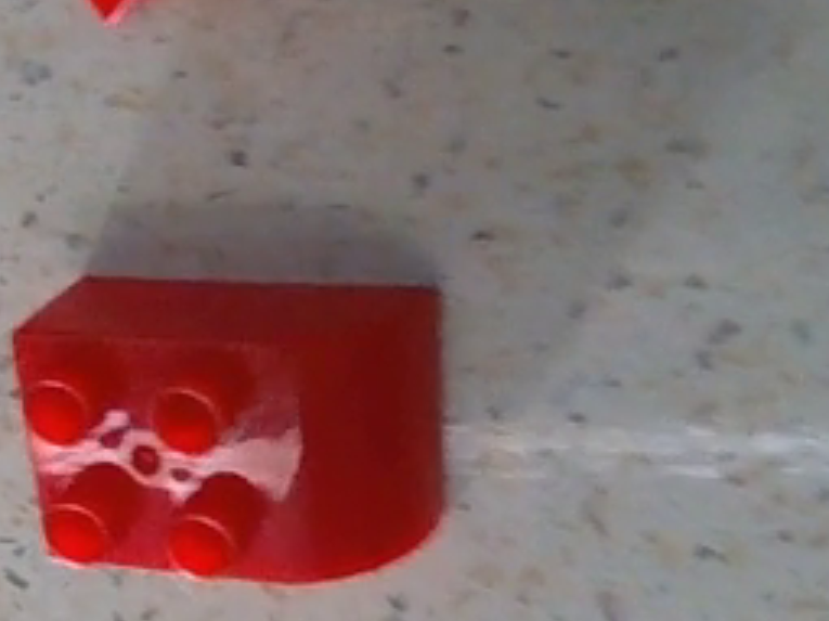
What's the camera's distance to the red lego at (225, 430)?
roughly 14.1 cm

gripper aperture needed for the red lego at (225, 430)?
roughly 3.5 cm

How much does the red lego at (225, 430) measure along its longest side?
roughly 4.9 cm

